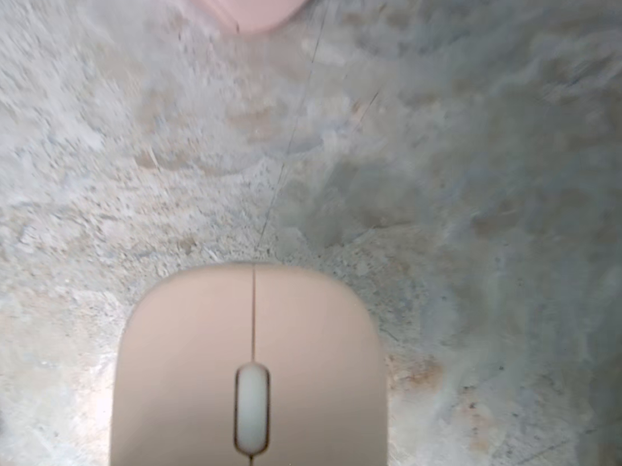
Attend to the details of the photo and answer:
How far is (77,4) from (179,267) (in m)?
0.097

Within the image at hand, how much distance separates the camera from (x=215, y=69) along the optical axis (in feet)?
0.472

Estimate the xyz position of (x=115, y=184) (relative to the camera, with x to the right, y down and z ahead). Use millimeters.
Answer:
(-73, -17, 135)

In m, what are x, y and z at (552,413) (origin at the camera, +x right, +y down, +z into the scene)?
(0.092, 0.067, 0.165)

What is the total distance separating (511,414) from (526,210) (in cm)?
7.4

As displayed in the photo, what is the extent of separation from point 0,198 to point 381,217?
0.144 meters

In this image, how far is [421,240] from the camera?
15.7 centimetres

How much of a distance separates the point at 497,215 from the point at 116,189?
0.144 metres

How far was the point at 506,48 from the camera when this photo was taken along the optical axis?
166mm

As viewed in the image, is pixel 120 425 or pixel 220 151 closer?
pixel 120 425

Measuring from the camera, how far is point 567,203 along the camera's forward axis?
0.169 metres

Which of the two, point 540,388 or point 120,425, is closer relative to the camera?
point 120,425

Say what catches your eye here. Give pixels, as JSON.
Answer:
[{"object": "pale pink mouse", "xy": [248, 436]}]

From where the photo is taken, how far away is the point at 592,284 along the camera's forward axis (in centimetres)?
17.0

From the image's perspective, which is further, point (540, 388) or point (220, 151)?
point (540, 388)

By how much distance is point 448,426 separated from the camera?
0.158 metres

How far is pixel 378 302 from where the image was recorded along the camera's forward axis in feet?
0.503

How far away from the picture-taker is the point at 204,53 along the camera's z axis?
143 millimetres
